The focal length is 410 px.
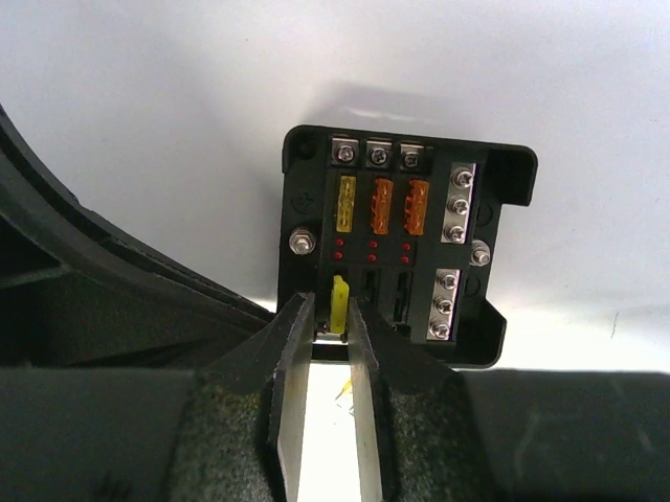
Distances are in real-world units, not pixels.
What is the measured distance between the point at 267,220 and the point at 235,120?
0.04m

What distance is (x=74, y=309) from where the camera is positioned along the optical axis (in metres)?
0.09

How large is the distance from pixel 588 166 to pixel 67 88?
0.21 metres

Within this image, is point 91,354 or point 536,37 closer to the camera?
point 91,354

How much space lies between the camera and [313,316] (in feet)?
0.47

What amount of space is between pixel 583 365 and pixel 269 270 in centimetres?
16.1

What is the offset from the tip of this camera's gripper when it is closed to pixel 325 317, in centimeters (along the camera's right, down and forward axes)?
(0.1, 0.6, 0.9)

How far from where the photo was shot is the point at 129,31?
15.0 centimetres

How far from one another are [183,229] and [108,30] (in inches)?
3.05

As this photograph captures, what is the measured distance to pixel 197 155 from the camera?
0.16 metres

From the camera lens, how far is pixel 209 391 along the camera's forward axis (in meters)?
0.04

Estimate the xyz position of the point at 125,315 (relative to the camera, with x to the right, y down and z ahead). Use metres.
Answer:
(-0.051, 0.015, 0.098)

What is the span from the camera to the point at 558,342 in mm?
198

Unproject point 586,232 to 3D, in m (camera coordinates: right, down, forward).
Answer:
(0.112, -0.009, 0.184)

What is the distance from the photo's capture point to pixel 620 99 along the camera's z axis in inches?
6.71

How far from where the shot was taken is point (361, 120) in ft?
0.54

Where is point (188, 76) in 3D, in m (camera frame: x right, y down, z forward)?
(-0.057, -0.067, 0.155)

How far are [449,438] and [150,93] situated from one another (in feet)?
0.53

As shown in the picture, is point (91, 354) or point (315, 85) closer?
point (91, 354)

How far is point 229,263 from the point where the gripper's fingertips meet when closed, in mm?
50

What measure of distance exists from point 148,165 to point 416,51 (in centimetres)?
11.4

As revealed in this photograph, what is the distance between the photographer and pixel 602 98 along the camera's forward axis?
0.17m

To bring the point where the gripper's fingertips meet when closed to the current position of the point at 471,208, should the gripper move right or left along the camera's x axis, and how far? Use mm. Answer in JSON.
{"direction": "right", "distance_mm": 54}

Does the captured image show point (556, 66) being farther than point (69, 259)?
Yes

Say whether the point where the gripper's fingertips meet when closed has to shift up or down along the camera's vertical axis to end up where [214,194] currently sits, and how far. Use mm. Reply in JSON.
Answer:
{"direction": "up", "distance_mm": 42}
